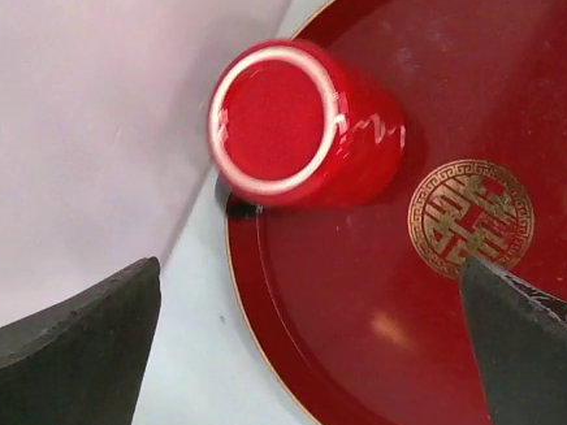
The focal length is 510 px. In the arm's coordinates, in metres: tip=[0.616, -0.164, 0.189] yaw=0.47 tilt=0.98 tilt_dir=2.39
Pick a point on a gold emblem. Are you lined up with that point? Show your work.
Gold emblem: at (470, 206)
Where the gripper would land if lowered vertically: (444, 242)
Error right in the image ≈ 0.014 m
Error up in the image ≈ 0.021 m
Image right, in the arm's axes = (cos(yaw), sin(yaw)) = (cos(0.47), sin(0.47)) = (0.892, 0.453)
Image up, in the arm's axes = (-sin(yaw), cos(yaw)) = (-0.453, 0.892)
Move = error right * image right + error up * image up = 0.014 * (0.892, 0.453) + 0.021 * (-0.453, 0.892) = (0.003, 0.025) m
Target = tip + move = (0.616, -0.164) + (0.003, 0.025) = (0.619, -0.139) m
Distance to move = sqrt(0.003^2 + 0.025^2) = 0.025 m
Lined up (within 0.02 m)? 0.025 >= 0.02, so no
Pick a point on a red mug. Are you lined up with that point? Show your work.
Red mug: at (304, 133)
Where the gripper would land if lowered vertically: (444, 242)
Error right in the image ≈ -0.044 m
Error up in the image ≈ 0.055 m
Image right, in the arm's axes = (cos(yaw), sin(yaw)) = (cos(0.47), sin(0.47)) = (0.892, 0.453)
Image up, in the arm's axes = (-sin(yaw), cos(yaw)) = (-0.453, 0.892)
Move = error right * image right + error up * image up = -0.044 * (0.892, 0.453) + 0.055 * (-0.453, 0.892) = (-0.064, 0.029) m
Target = tip + move = (0.616, -0.164) + (-0.064, 0.029) = (0.552, -0.135) m
Distance to move = sqrt((-0.064)^2 + 0.029^2) = 0.070 m
Lined up (within 0.02 m)? 0.070 >= 0.02, so no
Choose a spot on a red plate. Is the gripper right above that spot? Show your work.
Red plate: at (555, 65)
Where the gripper would land if lowered vertically: (444, 242)
Error right in the image ≈ 0.061 m
Error up in the image ≈ 0.096 m
Image right, in the arm's axes = (cos(yaw), sin(yaw)) = (cos(0.47), sin(0.47)) = (0.892, 0.453)
Image up, in the arm's axes = (-sin(yaw), cos(yaw)) = (-0.453, 0.892)
Move = error right * image right + error up * image up = 0.061 * (0.892, 0.453) + 0.096 * (-0.453, 0.892) = (0.011, 0.113) m
Target = tip + move = (0.616, -0.164) + (0.011, 0.113) = (0.627, -0.051) m
Distance to move = sqrt(0.011^2 + 0.113^2) = 0.114 m
Lined up (within 0.02 m)? 0.114 >= 0.02, so no
